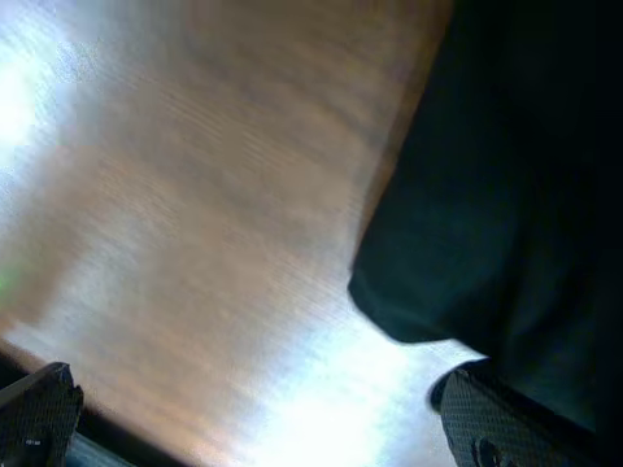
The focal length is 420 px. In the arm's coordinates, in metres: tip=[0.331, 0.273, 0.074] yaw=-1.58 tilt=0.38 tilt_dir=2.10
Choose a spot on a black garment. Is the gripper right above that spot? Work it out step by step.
Black garment: at (523, 195)
Going straight down, the gripper lands at: (331, 205)
Gap right in the picture ≈ 0.059 m
Gap up in the picture ≈ 0.019 m
Picture right, in the arm's axes = (cos(yaw), sin(yaw)) = (cos(-1.58), sin(-1.58)) = (-0.009, -1.000)
Picture up, in the arm's axes = (-sin(yaw), cos(yaw)) = (1.000, -0.009)
Move = gap right × picture right + gap up × picture up = 0.059 × (-0.009, -1.000) + 0.019 × (1.000, -0.009) = (0.018, -0.059) m
Goal = tip + move = (0.331, 0.273) + (0.018, -0.059) = (0.349, 0.214) m
Length of the move = √(0.018² + (-0.059)²) = 0.062 m
Lined up (within 0.02 m)? 0.062 ≥ 0.02, so no
